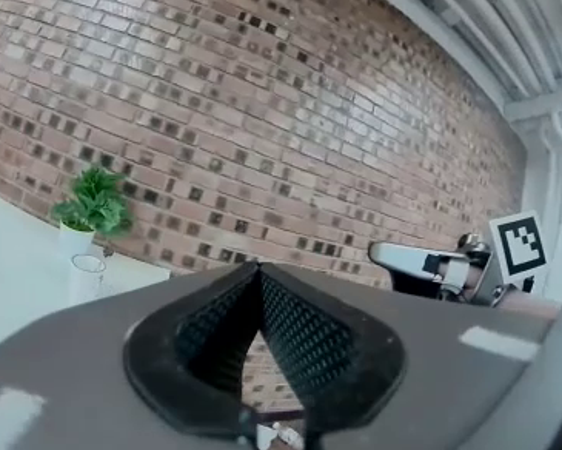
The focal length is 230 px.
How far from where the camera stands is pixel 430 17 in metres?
1.014

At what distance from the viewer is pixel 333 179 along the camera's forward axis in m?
0.953

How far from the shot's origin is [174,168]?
71.9 cm

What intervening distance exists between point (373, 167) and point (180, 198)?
834 mm

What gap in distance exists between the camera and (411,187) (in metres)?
1.147

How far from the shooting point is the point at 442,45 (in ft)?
3.569

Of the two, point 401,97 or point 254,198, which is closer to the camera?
point 254,198

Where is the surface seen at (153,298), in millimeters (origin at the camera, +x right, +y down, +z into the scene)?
(-46, 29, 80)

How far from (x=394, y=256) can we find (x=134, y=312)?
0.257m

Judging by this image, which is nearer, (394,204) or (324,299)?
(324,299)

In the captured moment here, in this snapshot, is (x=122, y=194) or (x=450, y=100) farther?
(x=450, y=100)

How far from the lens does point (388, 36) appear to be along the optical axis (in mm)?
921

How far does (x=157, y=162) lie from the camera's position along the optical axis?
694mm

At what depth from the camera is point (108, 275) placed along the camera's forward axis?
1.928 ft

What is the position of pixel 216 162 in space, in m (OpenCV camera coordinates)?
(-0.225, -0.212, 0.766)

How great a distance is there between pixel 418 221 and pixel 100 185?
142.7 cm

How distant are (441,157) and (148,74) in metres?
1.548
